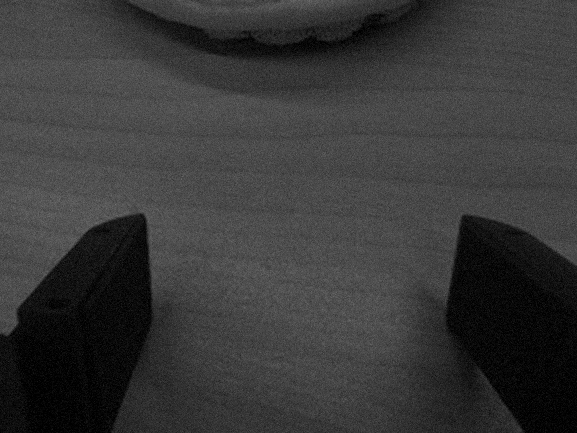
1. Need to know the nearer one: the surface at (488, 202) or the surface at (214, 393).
the surface at (214, 393)
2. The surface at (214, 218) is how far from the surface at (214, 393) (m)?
0.039m
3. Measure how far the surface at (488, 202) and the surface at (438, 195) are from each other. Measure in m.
0.012m
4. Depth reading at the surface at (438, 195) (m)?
0.123m
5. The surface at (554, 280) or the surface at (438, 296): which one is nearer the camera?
the surface at (554, 280)
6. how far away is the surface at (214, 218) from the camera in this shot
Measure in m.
0.117m
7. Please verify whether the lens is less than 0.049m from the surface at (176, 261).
nope
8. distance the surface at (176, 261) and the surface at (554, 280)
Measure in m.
0.073m
